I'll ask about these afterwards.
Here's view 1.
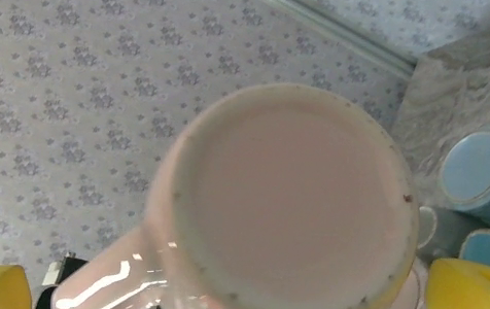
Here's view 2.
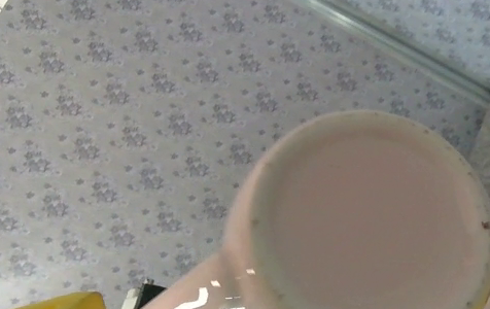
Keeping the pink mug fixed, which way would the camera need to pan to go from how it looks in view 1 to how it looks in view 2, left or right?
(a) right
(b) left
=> b
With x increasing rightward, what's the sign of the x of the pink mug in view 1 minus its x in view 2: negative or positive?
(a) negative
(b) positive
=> a
